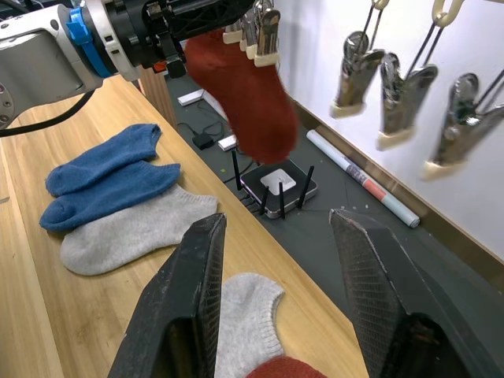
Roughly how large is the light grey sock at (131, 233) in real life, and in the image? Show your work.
Actual size ≈ 19.0 cm
Endpoints: (63, 264), (214, 197)
Size in pixels = √((214 − 63)² + (264 − 197)²) = 165 px
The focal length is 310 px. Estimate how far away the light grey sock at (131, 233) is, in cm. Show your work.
Distance = focal length × actual size ÷ size in pixels = 310 × 19.0 ÷ 165 = 35.7 cm
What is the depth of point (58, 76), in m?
0.22
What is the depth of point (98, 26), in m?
0.20
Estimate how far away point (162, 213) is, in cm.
37.6
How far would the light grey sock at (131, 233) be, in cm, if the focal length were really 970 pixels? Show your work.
Distance = focal length × actual size ÷ size in pixels = 970 × 19.0 ÷ 165 = 111.7 cm
